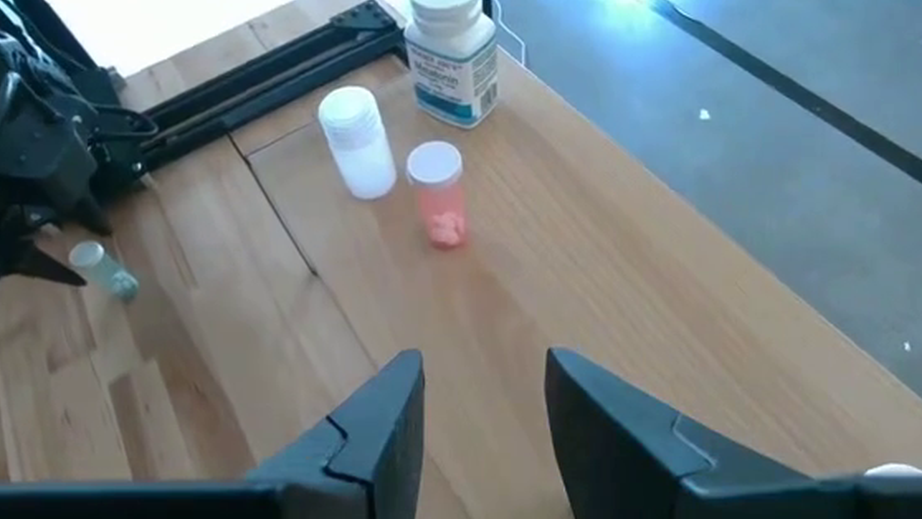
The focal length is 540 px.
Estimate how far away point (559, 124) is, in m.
0.346
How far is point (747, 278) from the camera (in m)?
0.277
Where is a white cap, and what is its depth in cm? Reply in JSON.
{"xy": [433, 162], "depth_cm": 26.0}
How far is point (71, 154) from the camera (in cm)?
35.9
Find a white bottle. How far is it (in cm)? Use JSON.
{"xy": [451, 32], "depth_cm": 29.9}
